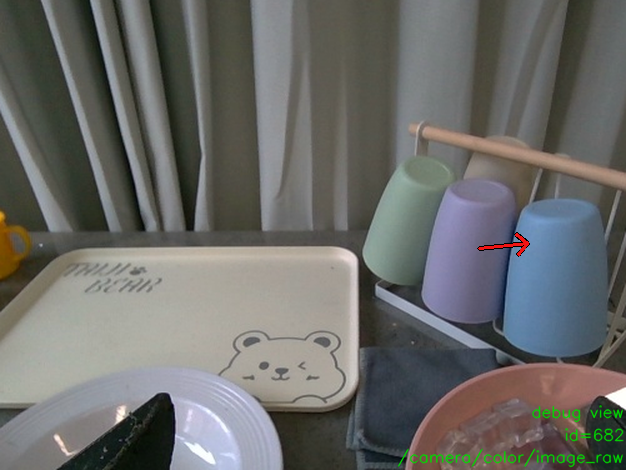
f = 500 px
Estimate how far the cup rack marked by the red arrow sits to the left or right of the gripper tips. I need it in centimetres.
right 12.7 centimetres

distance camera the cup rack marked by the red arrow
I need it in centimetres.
approx. 36.0 centimetres

